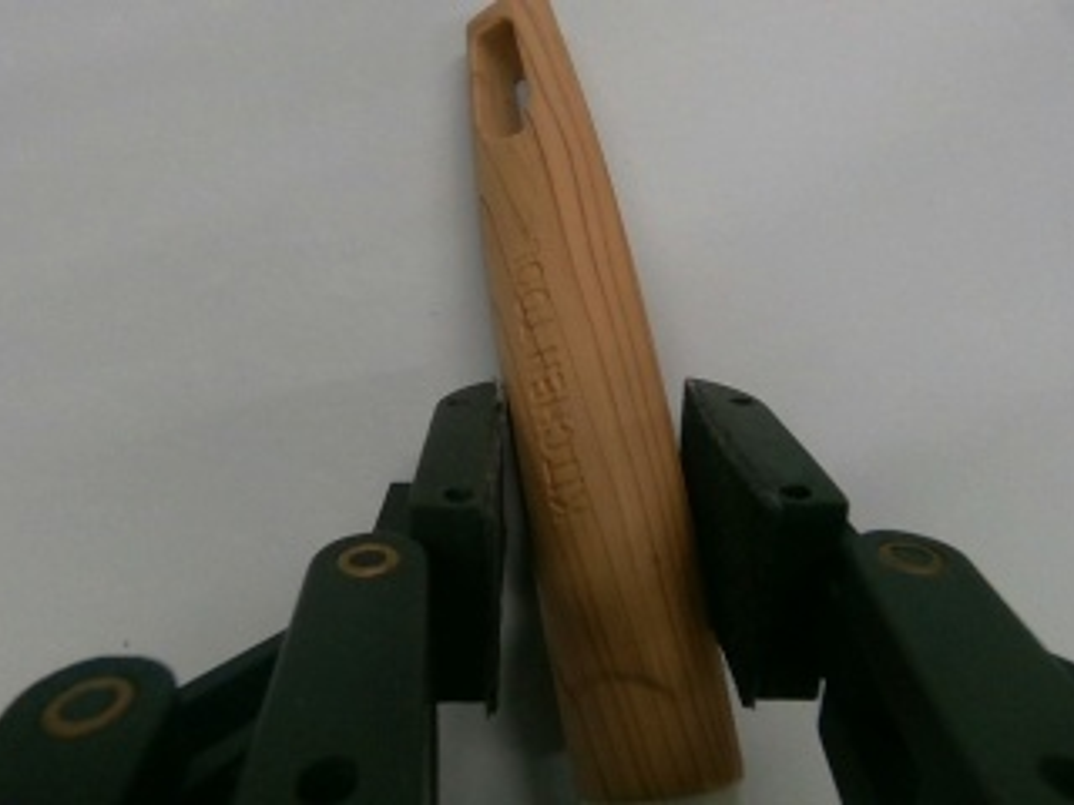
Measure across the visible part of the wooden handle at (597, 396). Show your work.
True size: about 1.9 cm
Edges: (516, 413), (663, 383)
Apparent size = sqrt((663 - 516)^2 + (413 - 383)^2) = 150 px
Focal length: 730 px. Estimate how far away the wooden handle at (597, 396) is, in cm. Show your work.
Depth = focal length * true size / apparent size = 730 * 1.9 / 150 = 9.2 cm
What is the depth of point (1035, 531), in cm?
11.6
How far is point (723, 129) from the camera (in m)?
0.131
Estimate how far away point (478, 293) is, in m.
0.121
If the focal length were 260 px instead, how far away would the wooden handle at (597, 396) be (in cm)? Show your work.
Depth = focal length * true size / apparent size = 260 * 1.9 / 150 = 3.3 cm
